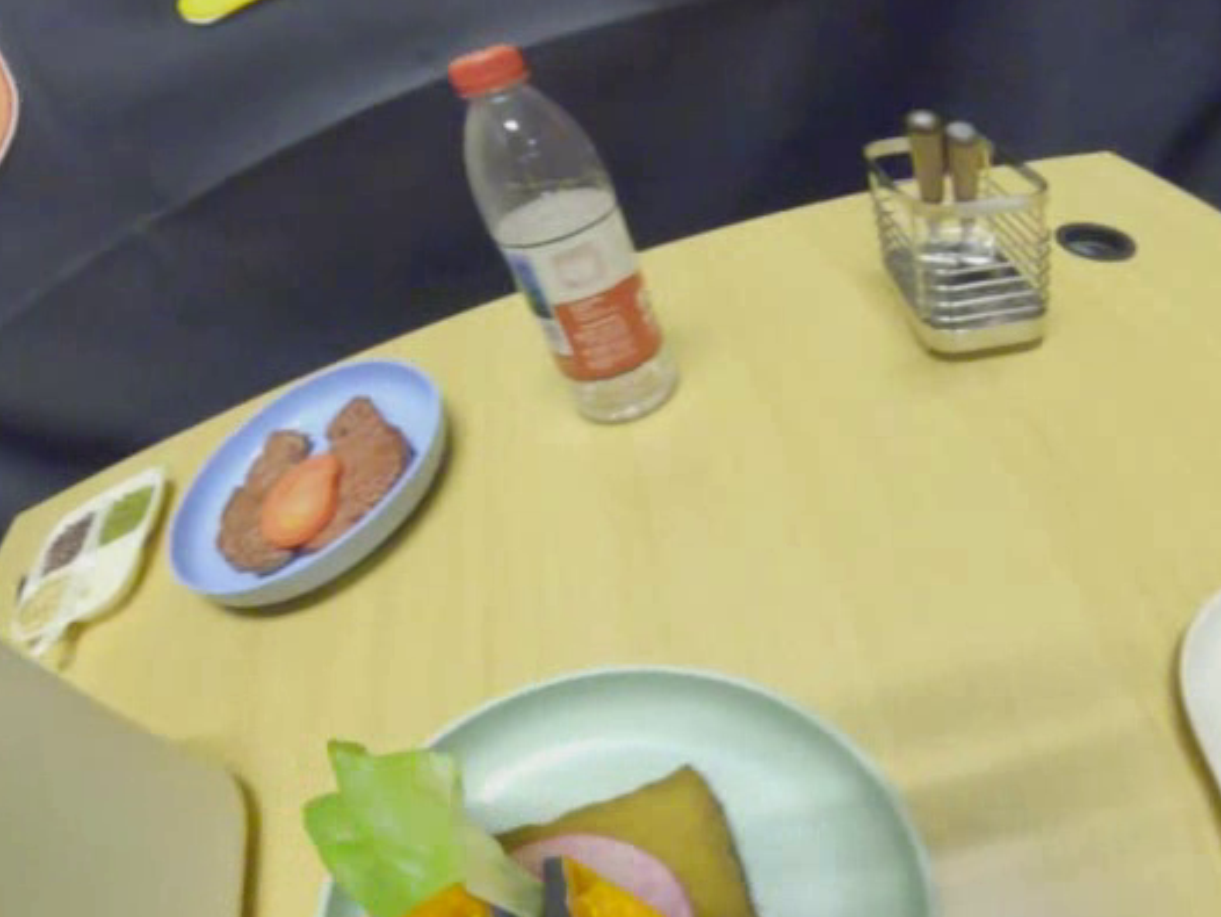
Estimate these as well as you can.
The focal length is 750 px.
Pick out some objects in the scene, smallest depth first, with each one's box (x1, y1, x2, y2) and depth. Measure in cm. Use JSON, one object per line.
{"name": "clear plastic bottle", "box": [450, 46, 678, 423], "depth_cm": 30.7}
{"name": "metal wire basket", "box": [864, 137, 1052, 355], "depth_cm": 32.6}
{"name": "brown meat patty", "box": [306, 397, 411, 553], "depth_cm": 45.4}
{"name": "blue bowl", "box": [167, 360, 446, 608], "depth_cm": 49.2}

